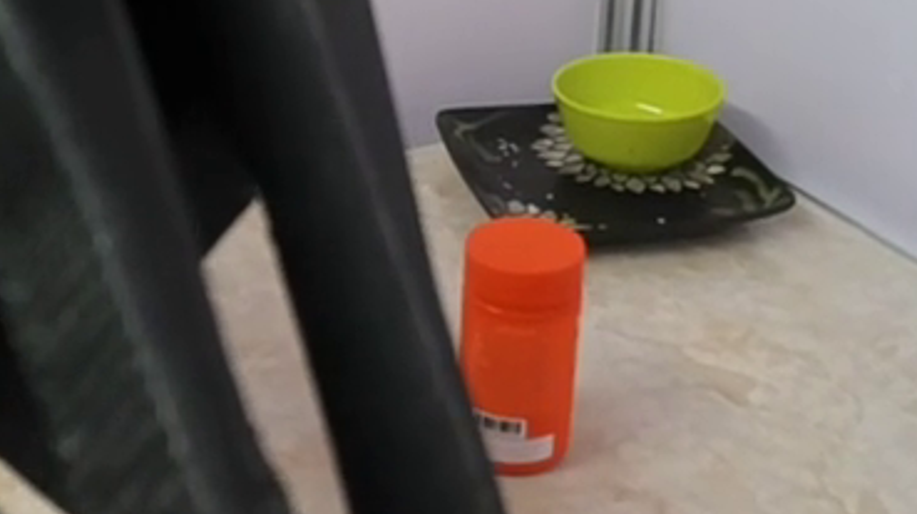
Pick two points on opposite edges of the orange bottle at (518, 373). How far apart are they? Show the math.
Real size ≈ 11.5 cm
Endpoints: (513, 473), (527, 220)
Apparent size = √((527 - 513)² + (473 - 220)²) = 253 px
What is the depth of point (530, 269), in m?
0.515
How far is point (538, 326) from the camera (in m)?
0.525
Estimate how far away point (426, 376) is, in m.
0.106
